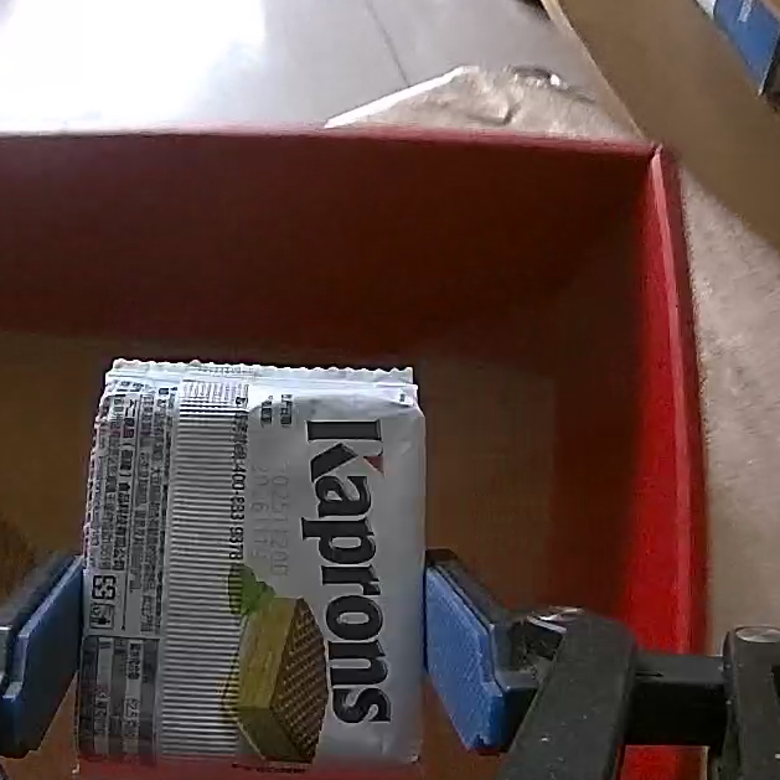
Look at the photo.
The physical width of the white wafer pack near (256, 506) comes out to 0.05 m.
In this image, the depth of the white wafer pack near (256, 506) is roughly 0.13 m.
